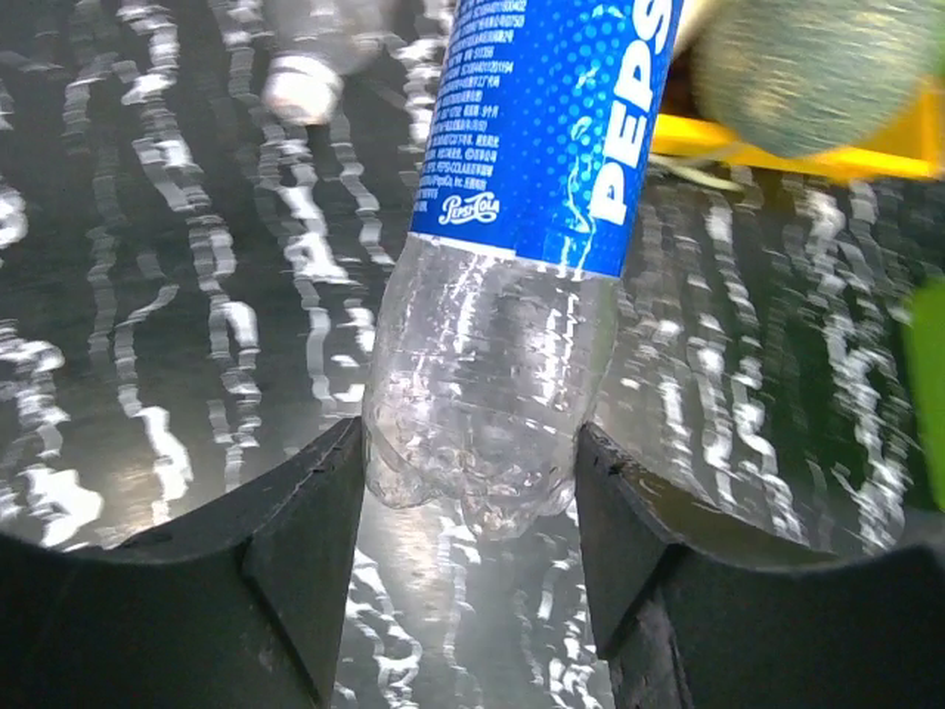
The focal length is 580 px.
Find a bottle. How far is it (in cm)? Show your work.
Position in the image: (496, 324)
Edge pixels: (409, 234), (618, 276)
Size in the image = √((618 − 409)² + (276 − 234)²) = 213 px
Actual size ≈ 4.6 cm
Distance from the camera = focal length × actual size / size in the image = 580 × 4.6 / 213 = 12.5 cm
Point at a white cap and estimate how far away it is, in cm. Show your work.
Position in the image: (303, 89)
Edge pixels: (268, 81), (337, 101)
Size in the image = √((337 − 268)² + (101 − 81)²) = 72 px
Actual size ≈ 3.7 cm
Distance from the camera = focal length × actual size / size in the image = 580 × 3.7 / 72 = 29.8 cm
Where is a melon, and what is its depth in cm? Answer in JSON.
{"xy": [805, 77], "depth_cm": 29.8}
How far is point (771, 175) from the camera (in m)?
0.485
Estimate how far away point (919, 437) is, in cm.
54.9
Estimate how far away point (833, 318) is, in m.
0.509
